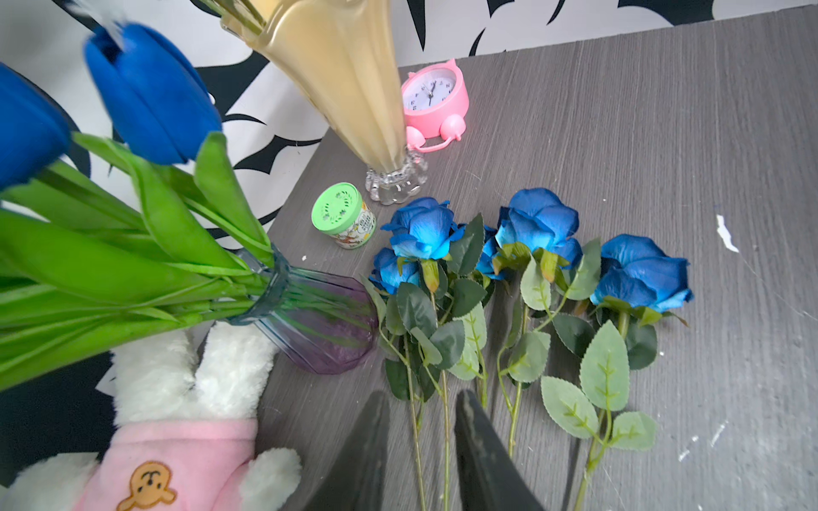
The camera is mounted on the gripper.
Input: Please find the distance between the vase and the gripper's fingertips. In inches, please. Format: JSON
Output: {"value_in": 10.2}
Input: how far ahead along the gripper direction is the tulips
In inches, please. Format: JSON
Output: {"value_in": 1.7}
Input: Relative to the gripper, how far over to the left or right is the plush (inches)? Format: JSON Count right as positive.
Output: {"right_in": -9.4}
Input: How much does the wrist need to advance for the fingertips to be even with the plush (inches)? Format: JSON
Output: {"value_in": 5.3}
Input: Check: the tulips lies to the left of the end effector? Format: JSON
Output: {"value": true}
